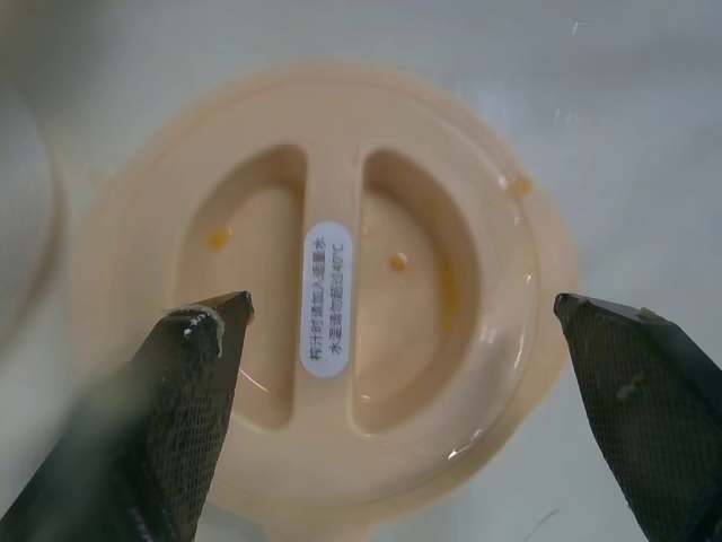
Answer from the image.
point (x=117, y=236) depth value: 4.5 in.
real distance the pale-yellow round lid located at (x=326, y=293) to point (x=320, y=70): 2.5 in.
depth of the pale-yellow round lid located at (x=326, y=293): 4.3 in.
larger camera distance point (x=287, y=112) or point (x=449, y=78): Point (x=449, y=78).
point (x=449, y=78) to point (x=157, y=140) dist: 3.6 in.
